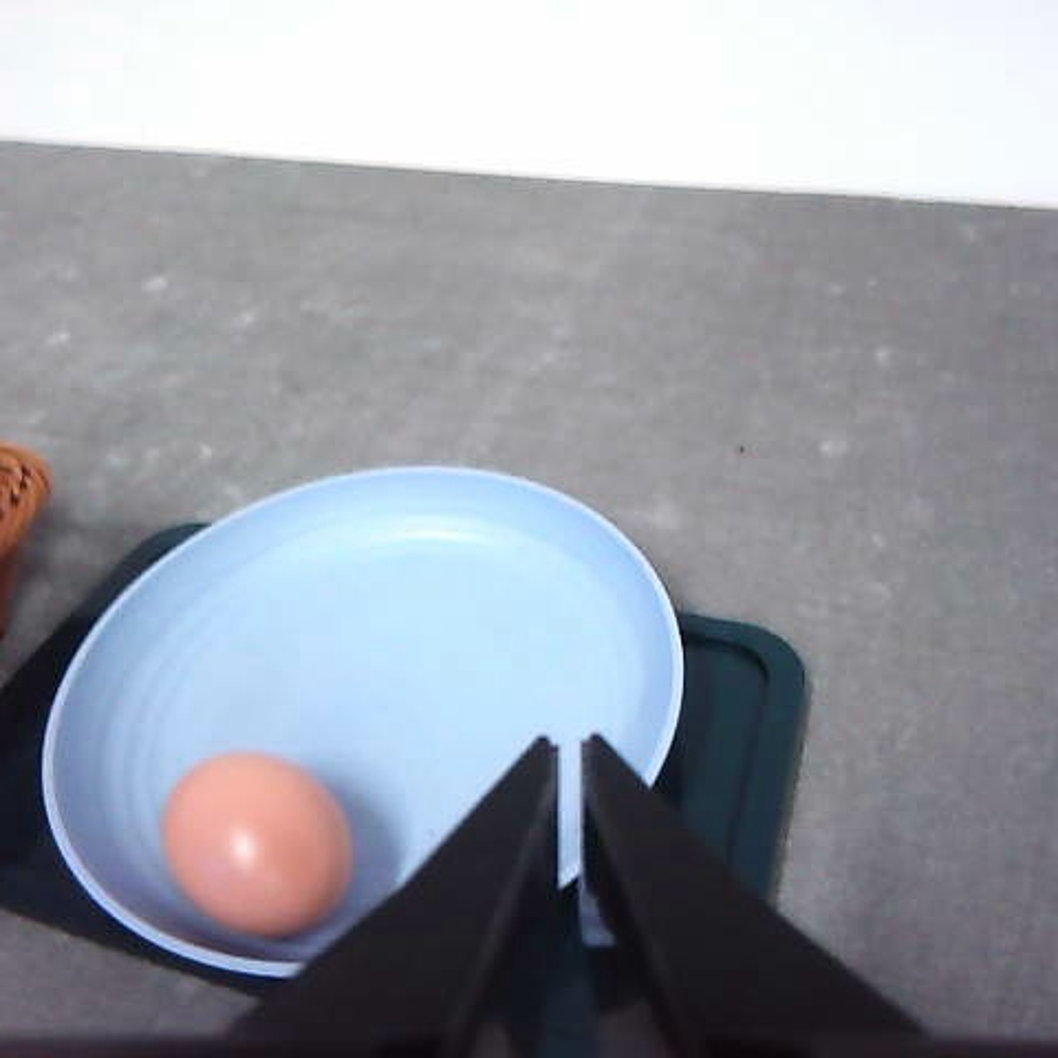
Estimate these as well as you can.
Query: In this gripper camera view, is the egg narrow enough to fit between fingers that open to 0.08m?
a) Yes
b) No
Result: a
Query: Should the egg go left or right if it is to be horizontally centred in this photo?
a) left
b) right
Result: b
